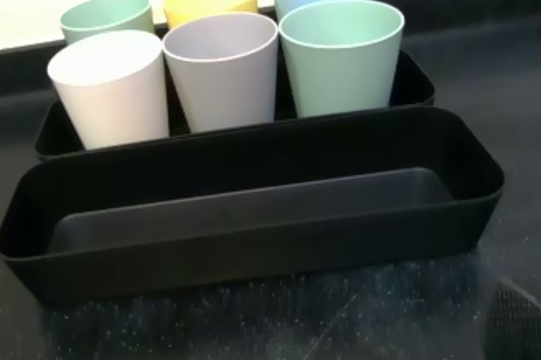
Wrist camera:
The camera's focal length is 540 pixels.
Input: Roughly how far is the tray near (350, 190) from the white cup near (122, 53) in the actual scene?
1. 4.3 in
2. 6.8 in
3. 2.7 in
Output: 2.
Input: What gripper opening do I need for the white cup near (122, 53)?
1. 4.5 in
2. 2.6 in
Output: 2.
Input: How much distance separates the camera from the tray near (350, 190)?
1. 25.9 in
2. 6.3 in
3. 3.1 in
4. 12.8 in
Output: 4.
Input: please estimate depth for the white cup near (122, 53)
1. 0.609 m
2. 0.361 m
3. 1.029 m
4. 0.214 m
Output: 2.
